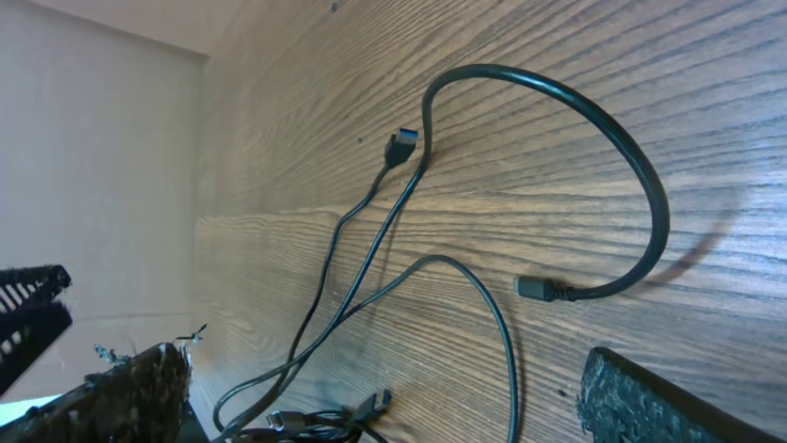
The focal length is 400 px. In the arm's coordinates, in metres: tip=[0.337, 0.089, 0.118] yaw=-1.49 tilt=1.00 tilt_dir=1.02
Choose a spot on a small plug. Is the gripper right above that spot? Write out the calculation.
Small plug: pixel (400, 147)
Going straight down, the gripper lands at: (621, 316)
Offset right in the image ~ -0.117 m
Offset up in the image ~ 0.095 m
Image right, in the arm's axes = (cos(yaw), sin(yaw)) = (cos(-1.49), sin(-1.49)) = (0.081, -0.997)
Image up, in the arm's axes = (-sin(yaw), cos(yaw)) = (0.997, 0.081)
Move = offset right * image right + offset up * image up = -0.117 * (0.081, -0.997) + 0.095 * (0.997, 0.081) = (0.085, 0.124) m
Target = tip + move = (0.337, 0.089) + (0.085, 0.124) = (0.422, 0.213) m
Length of the move = sqrt(0.085**2 + 0.124**2) = 0.150 m
Lined up (within 0.02 m)? 0.150 >= 0.02, so no
